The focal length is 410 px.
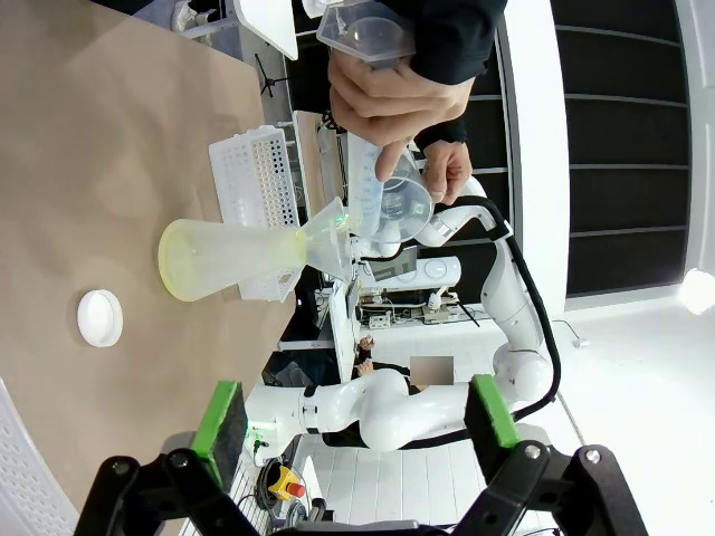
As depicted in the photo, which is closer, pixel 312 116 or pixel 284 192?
pixel 284 192

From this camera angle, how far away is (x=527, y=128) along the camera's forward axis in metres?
3.903

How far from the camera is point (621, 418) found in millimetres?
2970

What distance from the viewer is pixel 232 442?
0.119 meters

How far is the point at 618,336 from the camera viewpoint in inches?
161.32

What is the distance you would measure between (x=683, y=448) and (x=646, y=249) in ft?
9.881

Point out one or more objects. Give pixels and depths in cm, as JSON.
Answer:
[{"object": "flask", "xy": [225, 257], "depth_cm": 43.8}]

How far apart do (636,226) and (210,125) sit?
544.1 centimetres

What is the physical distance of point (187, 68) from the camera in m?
0.509

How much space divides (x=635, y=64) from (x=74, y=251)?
5410 mm

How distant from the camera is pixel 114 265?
355 mm

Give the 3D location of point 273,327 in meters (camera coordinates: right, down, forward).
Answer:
(-0.170, 0.107, 0.814)

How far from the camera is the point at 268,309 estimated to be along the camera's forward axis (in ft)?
2.639

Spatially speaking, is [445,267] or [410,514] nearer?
[410,514]

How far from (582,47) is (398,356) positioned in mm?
4184

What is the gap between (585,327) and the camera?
439.2 centimetres

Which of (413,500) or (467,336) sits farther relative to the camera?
(467,336)

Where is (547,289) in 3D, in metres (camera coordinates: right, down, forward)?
(2.403, 0.178, 4.669)
